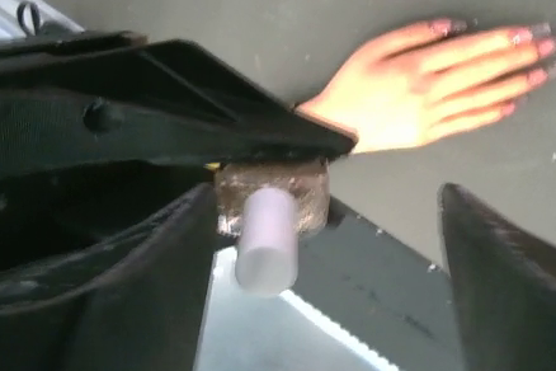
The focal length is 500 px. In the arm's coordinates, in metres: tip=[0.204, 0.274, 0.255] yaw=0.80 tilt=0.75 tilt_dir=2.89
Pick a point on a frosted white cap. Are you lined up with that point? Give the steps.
Frosted white cap: pixel (267, 243)
Going straight down, the gripper lands at: (332, 193)
Offset right in the image ≈ -0.001 m
Offset up in the image ≈ -0.001 m
Image right, in the arm's axes = (cos(yaw), sin(yaw)) = (cos(0.80), sin(0.80)) = (0.697, 0.717)
Image up, in the arm's axes = (-sin(yaw), cos(yaw)) = (-0.717, 0.697)
Move = offset right · image right + offset up · image up = -0.001 · (0.697, 0.717) + (-0.001) · (-0.717, 0.697) = (0.000, -0.001) m
New position = tip + move = (0.204, 0.274) + (0.000, -0.001) = (0.204, 0.273) m
Distance to move = √(0.000² + (-0.001)²) = 0.001 m
Lined up (within 0.02 m)? 0.001 < 0.02, so yes
